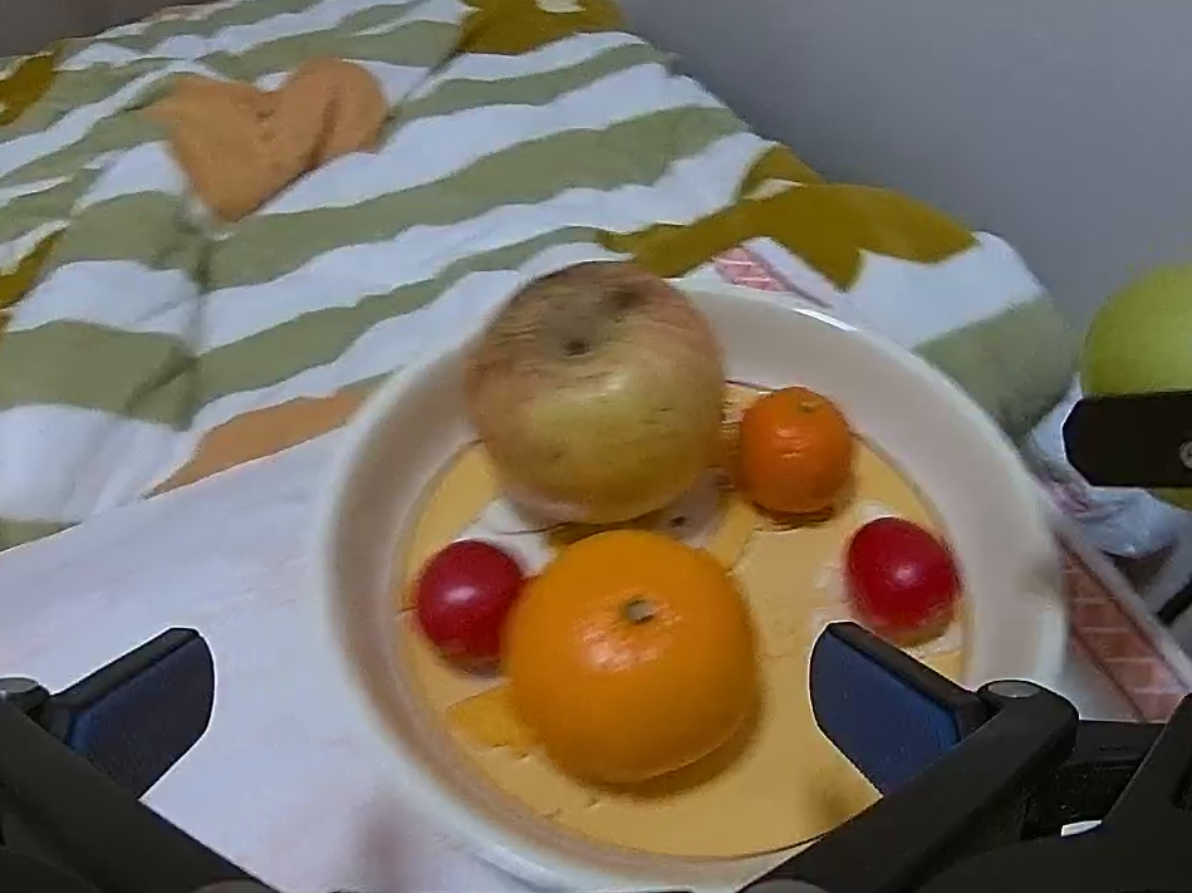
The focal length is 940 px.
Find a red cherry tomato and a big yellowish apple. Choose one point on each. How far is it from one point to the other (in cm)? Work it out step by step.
Red cherry tomato: pixel (466, 600), depth ≈ 22.7 cm
Big yellowish apple: pixel (596, 393), depth ≈ 23.1 cm
Difference in the image plane ≈ 6.0 cm
Depth difference = 23.1 − 22.7 = 0.4 cm
Total distance = √(difference in the image plane² + depth difference²) = √(6.0² + 0.4²) = 6.0 cm
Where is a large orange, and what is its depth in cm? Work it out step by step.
Location: (633, 668)
Opposite edges: (511, 704), (750, 613)
Span in the image = √((750 − 511)² + (704 − 613)²) = 256 px
Physical span ≈ 5.7 cm
Depth = focal length × physical span / span in the image = 940 × 5.7 / 256 = 20.9 cm
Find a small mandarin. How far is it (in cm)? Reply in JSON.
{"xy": [793, 447], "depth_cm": 25.6}
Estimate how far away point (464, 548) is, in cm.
23.5
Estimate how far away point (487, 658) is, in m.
0.23
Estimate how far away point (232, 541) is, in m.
0.28
